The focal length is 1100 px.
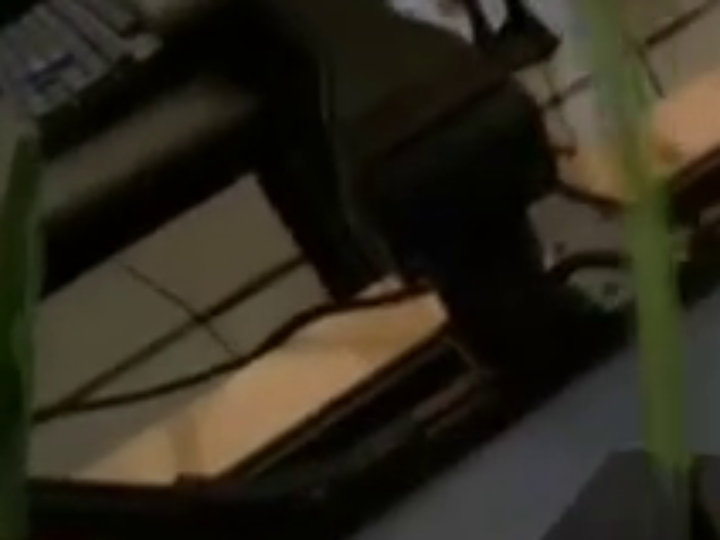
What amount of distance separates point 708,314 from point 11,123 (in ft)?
2.420

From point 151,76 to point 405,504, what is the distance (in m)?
0.538

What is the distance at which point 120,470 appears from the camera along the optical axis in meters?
0.638

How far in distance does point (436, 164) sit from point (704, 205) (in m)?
0.174

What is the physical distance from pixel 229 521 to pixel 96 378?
0.285 metres

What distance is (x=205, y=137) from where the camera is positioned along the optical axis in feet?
2.766

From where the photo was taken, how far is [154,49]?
93.0 centimetres

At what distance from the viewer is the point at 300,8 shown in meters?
0.472

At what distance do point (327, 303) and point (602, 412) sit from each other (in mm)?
224

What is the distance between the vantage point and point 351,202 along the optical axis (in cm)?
46.2

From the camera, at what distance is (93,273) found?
34.32 inches

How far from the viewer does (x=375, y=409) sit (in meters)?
0.546

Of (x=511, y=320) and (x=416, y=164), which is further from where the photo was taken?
(x=511, y=320)

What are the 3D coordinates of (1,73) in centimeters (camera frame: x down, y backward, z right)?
(-19.1, -116.6, -34.0)

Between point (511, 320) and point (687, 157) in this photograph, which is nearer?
point (511, 320)

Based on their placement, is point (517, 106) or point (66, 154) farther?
point (66, 154)

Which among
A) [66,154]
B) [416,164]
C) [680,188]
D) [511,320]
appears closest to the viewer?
[416,164]

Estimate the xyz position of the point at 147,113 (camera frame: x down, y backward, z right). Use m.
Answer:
(-0.121, -0.914, -0.160)

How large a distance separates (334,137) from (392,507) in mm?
168

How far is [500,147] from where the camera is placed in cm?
45.3

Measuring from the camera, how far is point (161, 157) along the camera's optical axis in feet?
2.767

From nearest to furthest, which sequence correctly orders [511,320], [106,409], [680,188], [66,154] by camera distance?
[511,320]
[680,188]
[106,409]
[66,154]

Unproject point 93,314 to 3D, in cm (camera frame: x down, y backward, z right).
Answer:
(3.2, -83.9, -18.5)
